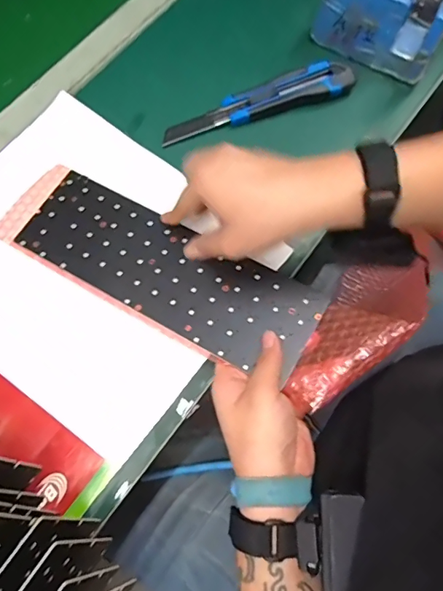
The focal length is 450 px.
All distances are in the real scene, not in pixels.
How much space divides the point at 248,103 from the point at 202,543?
1.526ft

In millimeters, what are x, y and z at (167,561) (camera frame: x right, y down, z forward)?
(-58, 291, 486)

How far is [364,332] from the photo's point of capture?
1.199 ft

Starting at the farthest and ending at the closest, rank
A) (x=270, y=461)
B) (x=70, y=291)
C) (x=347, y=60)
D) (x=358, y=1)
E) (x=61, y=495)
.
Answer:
(x=347, y=60)
(x=358, y=1)
(x=70, y=291)
(x=61, y=495)
(x=270, y=461)

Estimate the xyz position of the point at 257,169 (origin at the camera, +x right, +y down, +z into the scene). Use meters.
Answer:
(0.026, -0.092, 0.335)

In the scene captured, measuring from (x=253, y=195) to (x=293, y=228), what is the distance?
1.53 inches

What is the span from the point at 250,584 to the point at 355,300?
0.979ft

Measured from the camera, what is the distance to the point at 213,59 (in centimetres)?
51.4

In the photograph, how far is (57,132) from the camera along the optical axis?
1.533 ft

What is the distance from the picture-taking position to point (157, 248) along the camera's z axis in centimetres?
42.0

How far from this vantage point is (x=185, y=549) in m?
0.47

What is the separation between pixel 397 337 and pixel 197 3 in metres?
0.45

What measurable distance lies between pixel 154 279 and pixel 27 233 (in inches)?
5.25

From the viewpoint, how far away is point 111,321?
0.40 meters

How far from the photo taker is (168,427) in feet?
1.26

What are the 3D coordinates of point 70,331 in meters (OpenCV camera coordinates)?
(-0.134, 0.033, 0.402)

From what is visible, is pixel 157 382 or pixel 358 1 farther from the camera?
pixel 358 1

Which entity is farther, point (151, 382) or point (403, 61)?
point (403, 61)

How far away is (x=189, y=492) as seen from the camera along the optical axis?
1.681 ft

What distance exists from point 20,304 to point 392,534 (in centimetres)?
34.5

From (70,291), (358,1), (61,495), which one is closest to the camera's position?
(61,495)

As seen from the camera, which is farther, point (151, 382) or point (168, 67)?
point (168, 67)

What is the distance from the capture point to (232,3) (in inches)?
21.53
